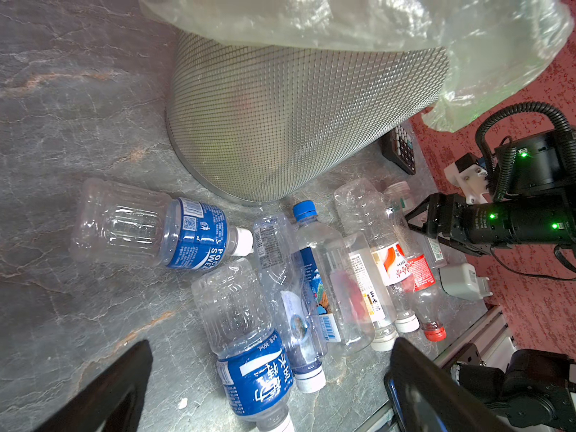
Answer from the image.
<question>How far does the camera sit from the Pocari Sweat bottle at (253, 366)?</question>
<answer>207mm.</answer>
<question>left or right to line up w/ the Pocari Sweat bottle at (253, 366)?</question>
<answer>Left.</answer>
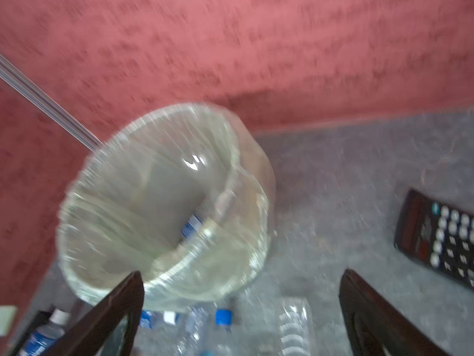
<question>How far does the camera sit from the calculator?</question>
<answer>360mm.</answer>
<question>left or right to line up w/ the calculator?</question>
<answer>Right.</answer>
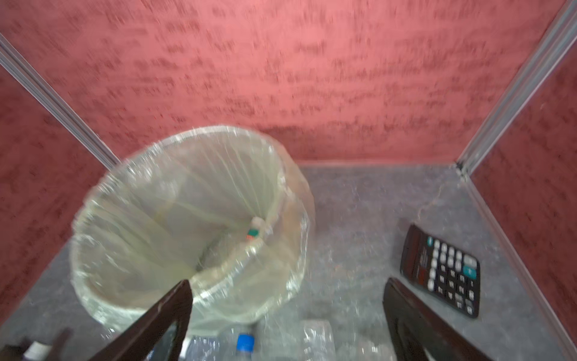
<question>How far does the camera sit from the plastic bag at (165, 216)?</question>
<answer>375mm.</answer>
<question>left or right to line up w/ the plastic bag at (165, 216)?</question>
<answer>Left.</answer>
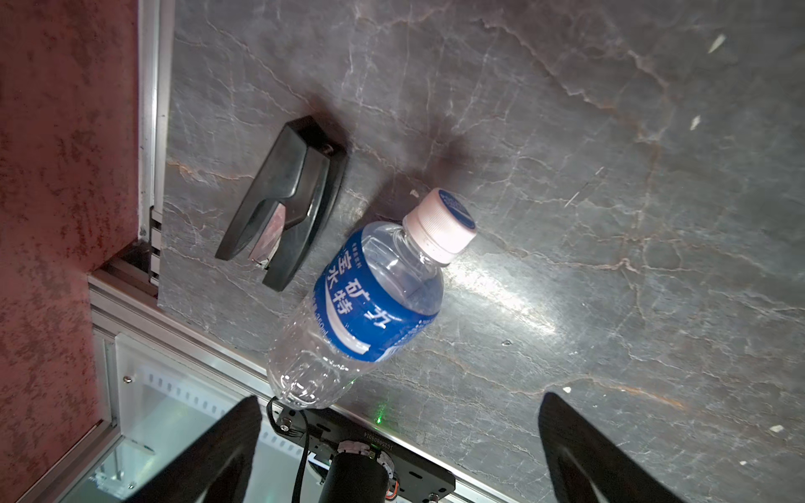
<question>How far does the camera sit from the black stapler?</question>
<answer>156mm.</answer>
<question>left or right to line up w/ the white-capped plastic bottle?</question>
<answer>Left.</answer>
